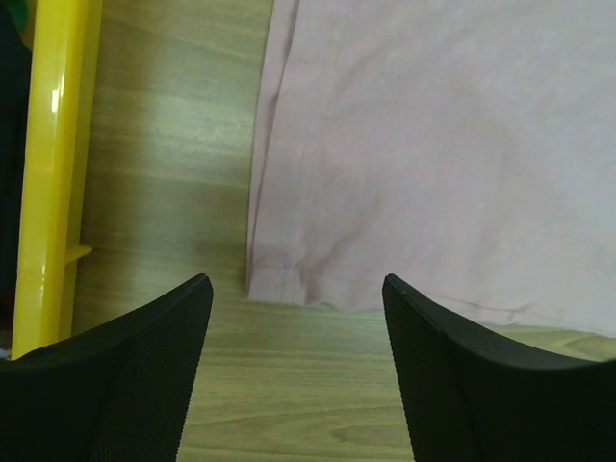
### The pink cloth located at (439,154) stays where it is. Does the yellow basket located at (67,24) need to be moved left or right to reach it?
right

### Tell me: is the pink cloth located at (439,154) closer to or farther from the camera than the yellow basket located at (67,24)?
farther

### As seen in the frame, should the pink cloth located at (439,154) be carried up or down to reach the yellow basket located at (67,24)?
up

